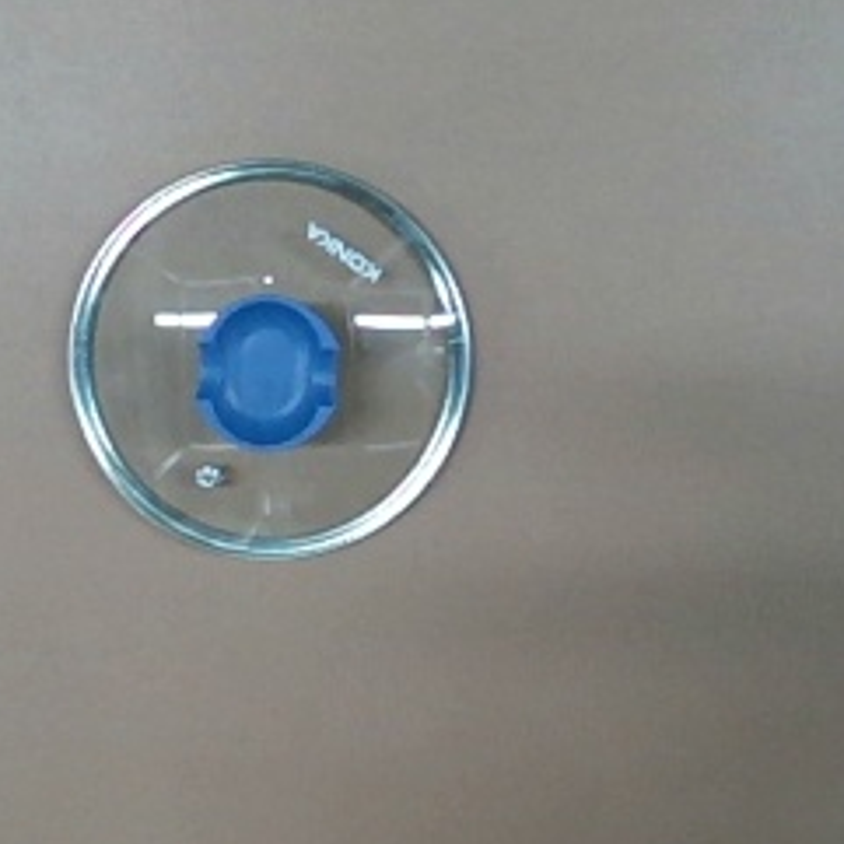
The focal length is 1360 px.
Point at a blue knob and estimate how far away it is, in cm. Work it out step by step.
Pixel: (267, 393)
Edge pixels: (267, 295), (267, 446)
Apparent span = 446 − 295 = 151 px
Physical span ≈ 5.9 cm
Depth = focal length × physical span ÷ apparent span = 1360 × 5.9 ÷ 151 = 53.1 cm
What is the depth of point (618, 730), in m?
0.62
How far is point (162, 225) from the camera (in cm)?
58.2
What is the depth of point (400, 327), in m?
0.59
